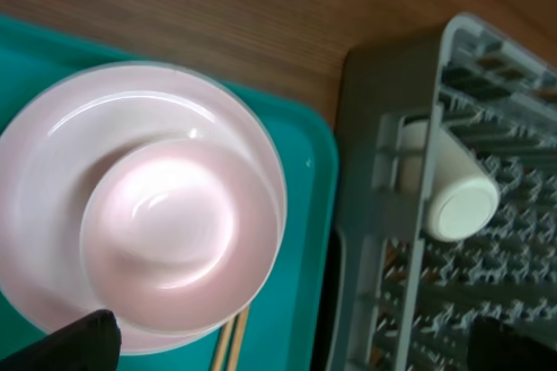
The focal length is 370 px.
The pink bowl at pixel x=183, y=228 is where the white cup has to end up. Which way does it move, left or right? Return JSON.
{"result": "left"}
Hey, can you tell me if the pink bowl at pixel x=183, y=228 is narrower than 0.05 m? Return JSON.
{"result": false}
